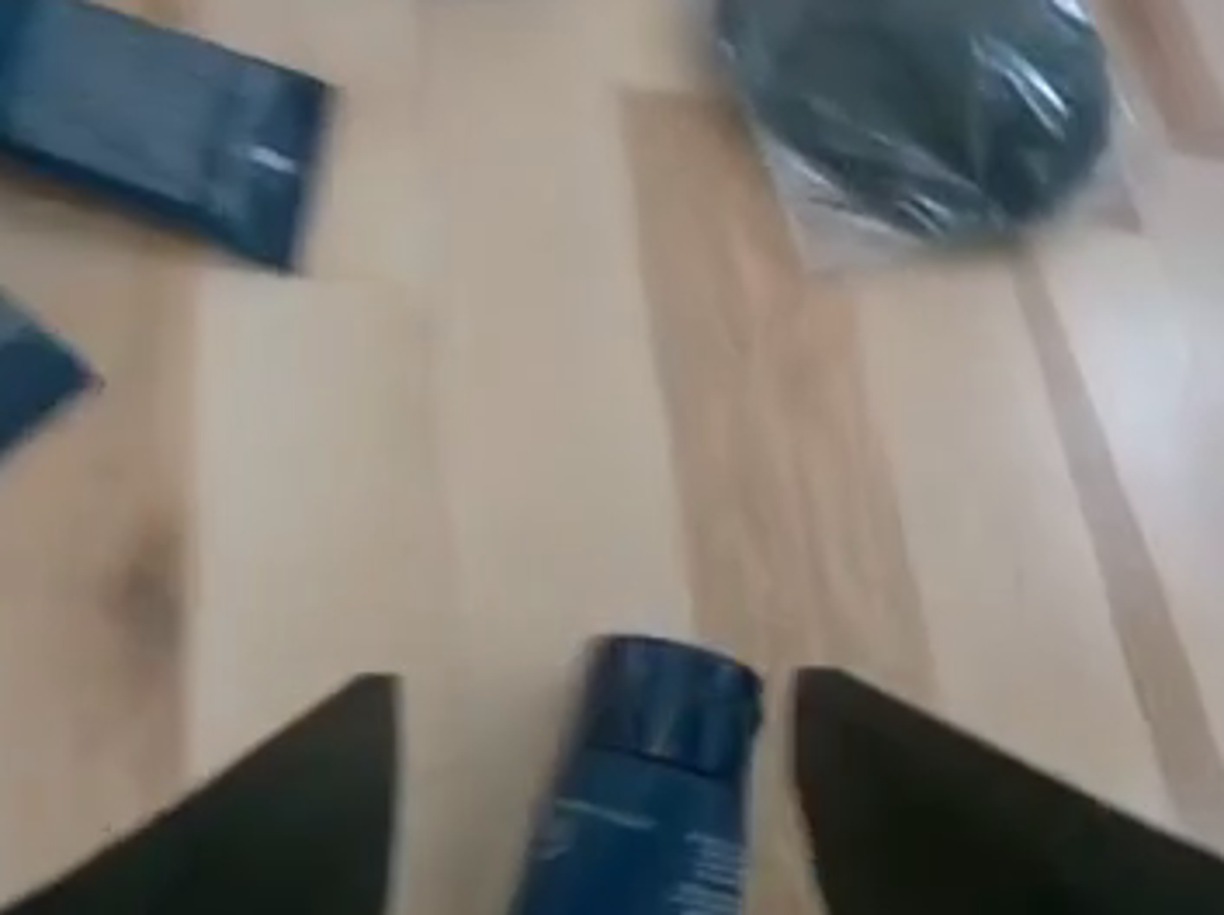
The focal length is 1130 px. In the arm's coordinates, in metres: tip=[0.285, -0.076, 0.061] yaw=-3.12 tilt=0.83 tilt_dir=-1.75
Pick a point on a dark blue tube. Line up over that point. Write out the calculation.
Dark blue tube: pixel (612, 906)
Going straight down, the gripper lands at: (451, 871)
Offset right in the picture: about 0.021 m
Offset up in the picture: about -0.007 m
Picture right, in the arm's axes = (cos(yaw), sin(yaw)) = (cos(-3.12), sin(-3.12)) = (-1.000, -0.022)
Picture up, in the arm's axes = (-sin(yaw), cos(yaw)) = (0.022, -1.000)
Move = offset right * picture right + offset up * picture up = 0.021 * (-1.000, -0.022) + (-0.007) * (0.022, -1.000) = (-0.021, 0.007) m
Target = tip + move = (0.285, -0.076) + (-0.021, 0.007) = (0.264, -0.069) m
Length of the move = sqrt((-0.021)^2 + 0.007^2) = 0.022 m
Lined up already (within 0.02 m)? 0.022 >= 0.02, so no
